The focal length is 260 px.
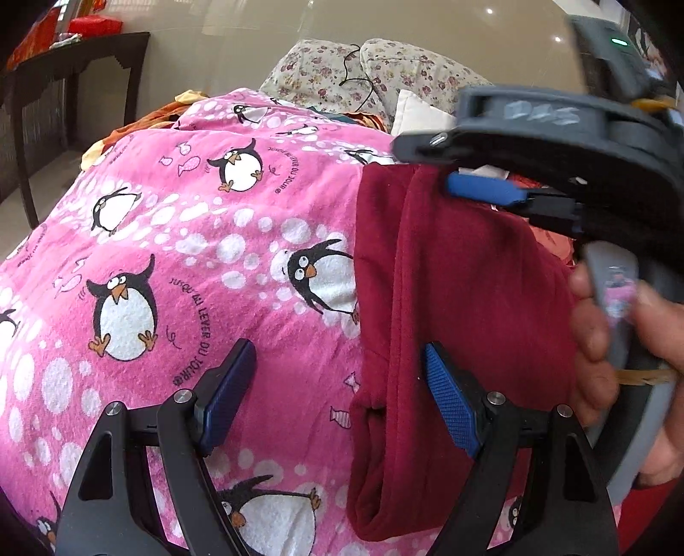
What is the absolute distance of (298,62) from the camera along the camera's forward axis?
23.12 inches

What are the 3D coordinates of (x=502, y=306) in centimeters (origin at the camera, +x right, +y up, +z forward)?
(9.5, -1.6, 13.1)

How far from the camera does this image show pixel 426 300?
0.12 metres

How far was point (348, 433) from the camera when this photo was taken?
0.11 m

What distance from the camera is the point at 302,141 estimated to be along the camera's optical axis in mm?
201

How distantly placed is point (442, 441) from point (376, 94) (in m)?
0.83

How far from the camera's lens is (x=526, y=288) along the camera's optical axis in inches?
5.58

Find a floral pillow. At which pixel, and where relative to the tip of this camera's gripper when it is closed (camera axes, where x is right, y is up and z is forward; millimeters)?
(385, 73), offset (142, 658, 478)

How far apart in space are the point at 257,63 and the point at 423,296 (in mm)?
1230

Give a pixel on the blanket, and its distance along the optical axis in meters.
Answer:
(180, 265), 0.121 meters

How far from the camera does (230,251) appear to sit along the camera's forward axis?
0.477 ft

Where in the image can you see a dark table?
(73, 56)

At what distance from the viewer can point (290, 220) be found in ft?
0.52

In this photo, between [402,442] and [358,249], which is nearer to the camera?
[402,442]

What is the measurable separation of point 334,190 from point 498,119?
0.417 ft

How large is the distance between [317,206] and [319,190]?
0.01 metres

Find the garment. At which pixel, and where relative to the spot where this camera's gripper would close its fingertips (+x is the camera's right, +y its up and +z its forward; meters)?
(462, 308), offset (0.063, 0.020, -0.007)

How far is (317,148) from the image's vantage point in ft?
0.66

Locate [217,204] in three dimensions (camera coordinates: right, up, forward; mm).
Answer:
(-81, 50, 159)

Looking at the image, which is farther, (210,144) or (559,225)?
(210,144)

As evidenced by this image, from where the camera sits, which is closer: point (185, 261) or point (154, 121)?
point (185, 261)
